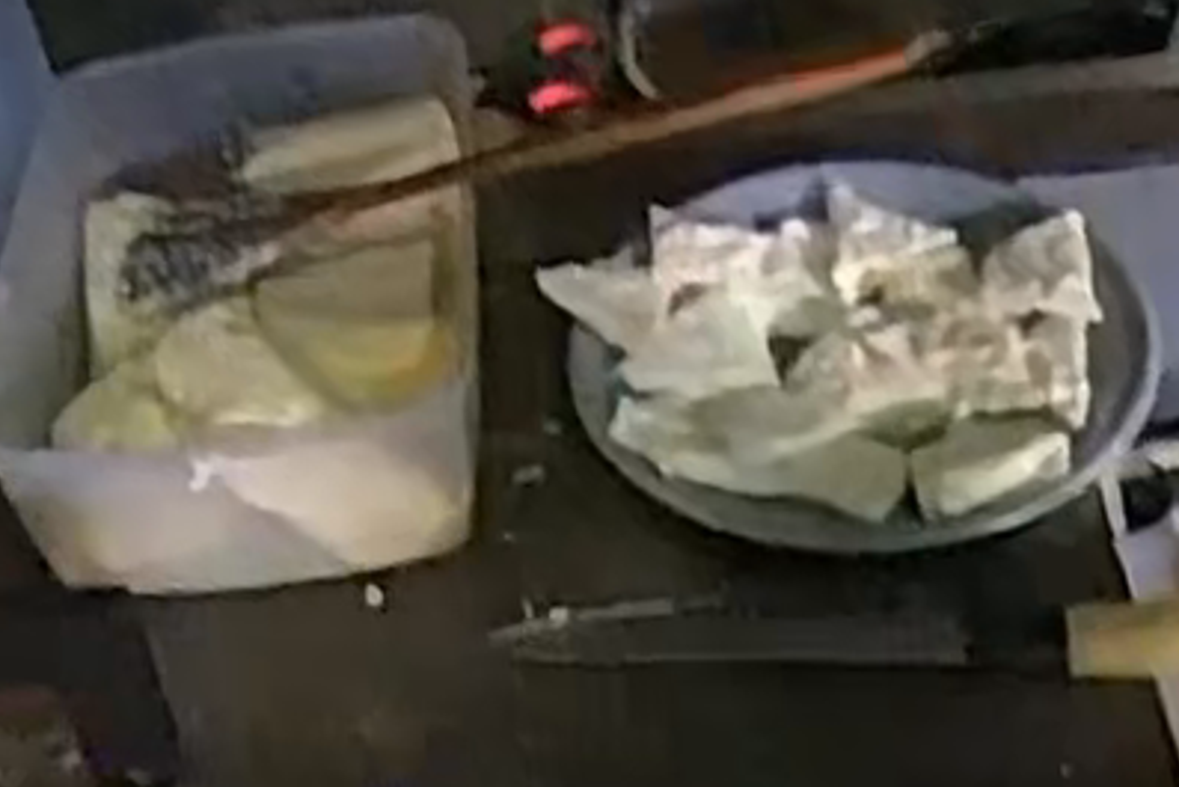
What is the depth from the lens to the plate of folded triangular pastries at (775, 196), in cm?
78.5
